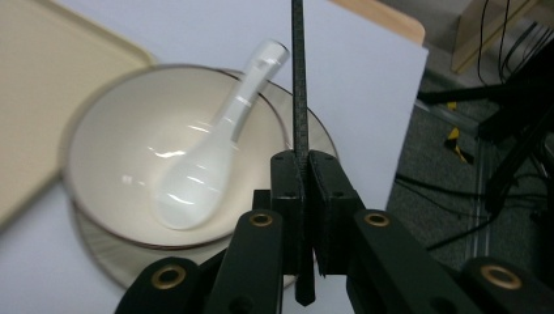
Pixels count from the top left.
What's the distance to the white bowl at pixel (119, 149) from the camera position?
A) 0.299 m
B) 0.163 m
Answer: B
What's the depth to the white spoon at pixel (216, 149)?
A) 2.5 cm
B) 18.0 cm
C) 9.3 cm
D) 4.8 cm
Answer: B
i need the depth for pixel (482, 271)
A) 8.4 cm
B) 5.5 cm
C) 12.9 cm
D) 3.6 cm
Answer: B
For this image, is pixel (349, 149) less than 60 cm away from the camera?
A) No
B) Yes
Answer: B
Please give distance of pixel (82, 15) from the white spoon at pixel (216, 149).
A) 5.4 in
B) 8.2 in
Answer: B
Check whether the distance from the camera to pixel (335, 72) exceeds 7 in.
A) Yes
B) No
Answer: A
